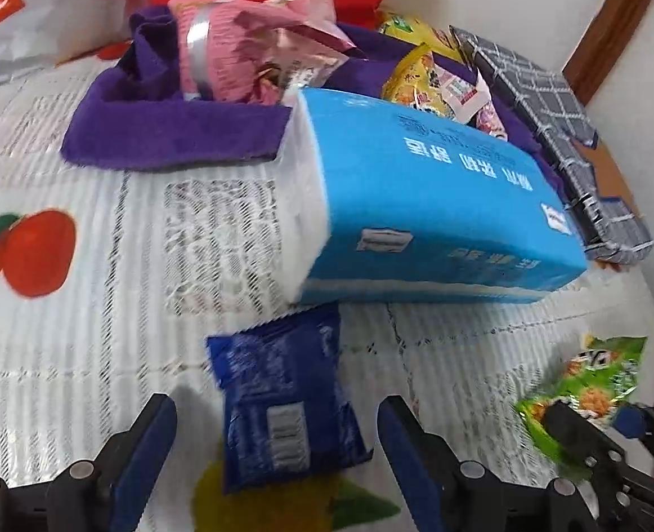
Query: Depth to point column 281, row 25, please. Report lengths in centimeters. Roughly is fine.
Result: 14 cm.
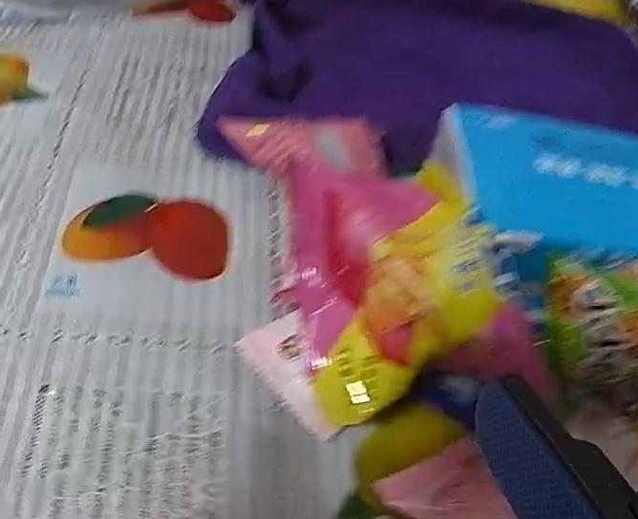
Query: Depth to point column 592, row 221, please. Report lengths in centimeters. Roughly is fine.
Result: 24 cm.
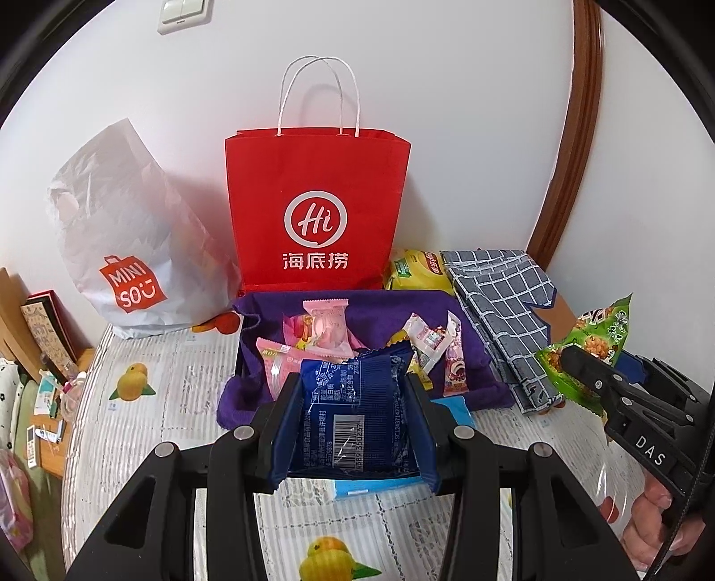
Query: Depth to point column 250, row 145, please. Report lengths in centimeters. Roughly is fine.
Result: 26 cm.
